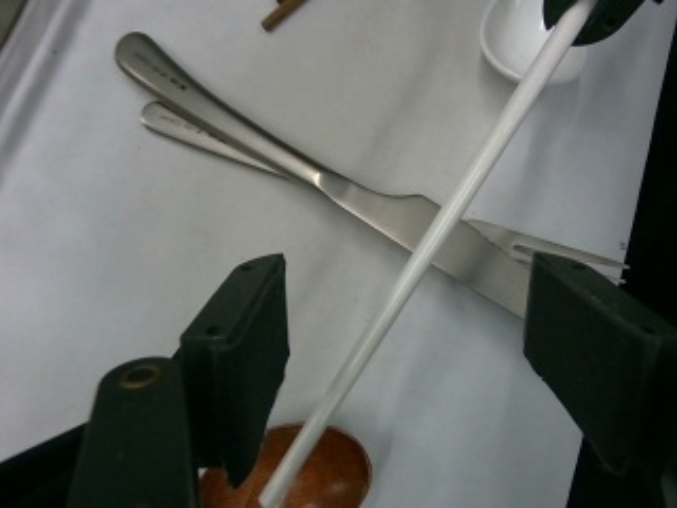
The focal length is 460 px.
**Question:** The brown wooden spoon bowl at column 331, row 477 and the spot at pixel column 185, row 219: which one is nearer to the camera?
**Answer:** The brown wooden spoon bowl at column 331, row 477

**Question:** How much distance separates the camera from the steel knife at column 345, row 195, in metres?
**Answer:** ~0.168 m

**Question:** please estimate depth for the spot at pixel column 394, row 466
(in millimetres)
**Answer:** ~165 mm

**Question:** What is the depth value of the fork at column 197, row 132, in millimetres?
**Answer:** ~186 mm

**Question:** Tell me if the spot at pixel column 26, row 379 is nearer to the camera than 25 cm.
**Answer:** Yes

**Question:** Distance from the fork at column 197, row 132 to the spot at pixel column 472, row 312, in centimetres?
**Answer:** ~12.9 cm

